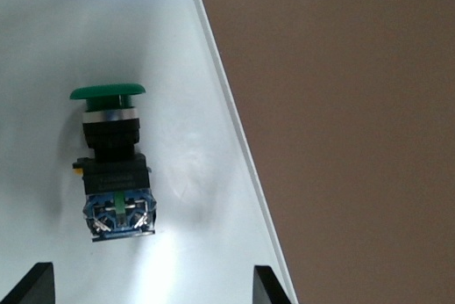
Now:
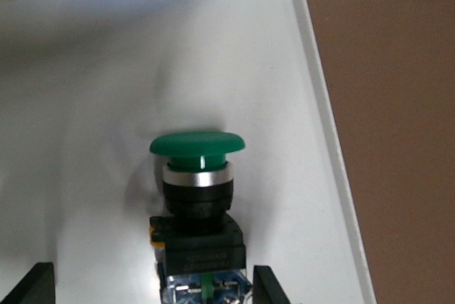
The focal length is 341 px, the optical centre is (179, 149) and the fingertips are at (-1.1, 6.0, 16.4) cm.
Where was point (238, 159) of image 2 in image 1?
[146, 105]
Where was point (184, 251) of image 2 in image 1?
[98, 174]
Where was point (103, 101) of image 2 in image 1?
[35, 66]
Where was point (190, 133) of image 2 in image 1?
[104, 85]
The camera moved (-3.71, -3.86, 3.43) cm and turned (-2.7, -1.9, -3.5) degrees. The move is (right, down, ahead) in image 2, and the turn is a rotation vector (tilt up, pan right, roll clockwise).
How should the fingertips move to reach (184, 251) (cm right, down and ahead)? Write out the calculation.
Same point in image 1: (98, 174)
Lens distortion: small
With the camera's turn undone = (98, 174) rotated by (2.7, 1.9, 3.5) degrees = (109, 153)
Disparity in y = 153 - 251 = -98 px
Pixels from centre = 153 - 149 = 4 px
Depth = (focal length * move down - pixels from centre * move ahead) / disparity = (341 * (-3.86) - 4 * 3.43) / (-98) = (-1316.26 - 13.72) / (-98) = -1329.98 / (-98) = 13.6 cm
Right of the camera = (x - centre x) * depth / focal length = (184 - 179) * 13.6 / 341 = 0.2 cm
Down from the camera = (y - centre y) * depth / focal length = (251 - 149) * 13.6 / 341 = 4.1 cm
From the fingertips = (right, down, depth) - fingertips = (0.2, 4.1, 13.6) - (-1.1, 6.0, 16.4) = (1.3, -1.9, -2.8) cm
If I closed now, would that point be between the fingertips? no
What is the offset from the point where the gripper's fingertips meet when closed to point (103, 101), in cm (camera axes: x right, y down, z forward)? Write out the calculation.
Same point in image 1: (35, 66)
Lens distortion: small
With the camera's turn undone = (35, 66) rotated by (2.7, 1.9, 3.5) degrees = (52, 42)
Disparity in y = 42 - 101 = -59 px
Pixels from centre = 42 - 149 = -107 px
Depth = (focal length * move down - pixels from centre * move ahead) / disparity = (341 * (-3.86) - (-107) * 3.43) / (-59) = (-1316.26 - (-367.01)) / (-59) = -949.25 / (-59) = 16.1 cm
Right of the camera = (x - centre x) * depth / focal length = (103 - 179) * 16.1 / 341 = -3.6 cm
Down from the camera = (y - centre y) * depth / focal length = (101 - 149) * 16.1 / 341 = -2.3 cm
From the fingertips = (right, down, depth) - fingertips = (-3.6, -2.3, 16.1) - (-1.1, 6.0, 16.4) = (-2.5, -8.3, -0.3) cm
If I closed now, would that point be between the fingertips? no
